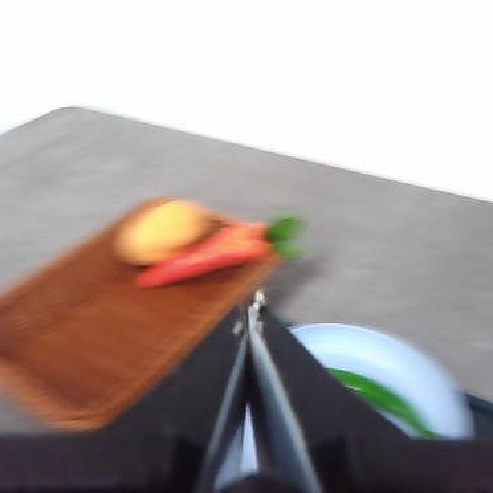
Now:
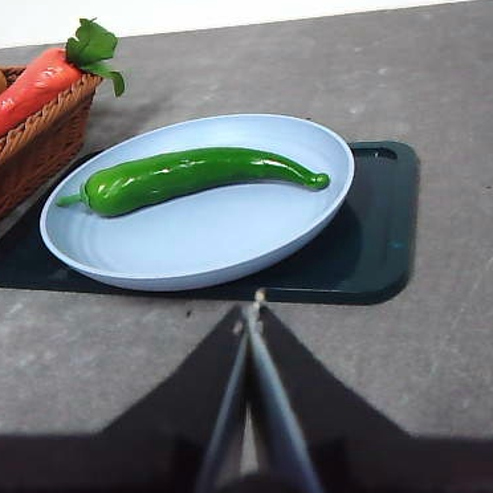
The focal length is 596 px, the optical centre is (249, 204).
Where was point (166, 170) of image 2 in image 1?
hidden
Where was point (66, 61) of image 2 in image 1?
[260, 238]
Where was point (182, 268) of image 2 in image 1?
hidden
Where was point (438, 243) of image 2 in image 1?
out of view
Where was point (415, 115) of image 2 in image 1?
out of view
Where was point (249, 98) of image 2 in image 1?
[396, 289]
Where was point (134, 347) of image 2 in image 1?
out of view
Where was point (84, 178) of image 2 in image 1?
hidden
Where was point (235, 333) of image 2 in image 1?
on the gripper
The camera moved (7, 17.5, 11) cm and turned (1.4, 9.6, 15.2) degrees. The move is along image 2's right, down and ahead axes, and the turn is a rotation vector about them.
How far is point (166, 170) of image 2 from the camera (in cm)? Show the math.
Match in image 1: hidden, so can't triangulate
Depth ~ 39.7 cm
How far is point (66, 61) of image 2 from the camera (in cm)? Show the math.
Match in image 1: (260, 238)
Lens distortion: small
Without the rotation = (260, 238) rotated by (-1.4, -9.6, -15.2) degrees = (171, 262)
Parallax in y = 262 - 61 = 201 px
Pixels from centre = 262 - 204 = 58 px
Depth = (focal length * move down - pixels from centre * move ahead) / parallax = (596 * 17.5 - 58 * 11) / 201 = (10430 - 638) / 201 = 9792 / 201 = 48.7 cm
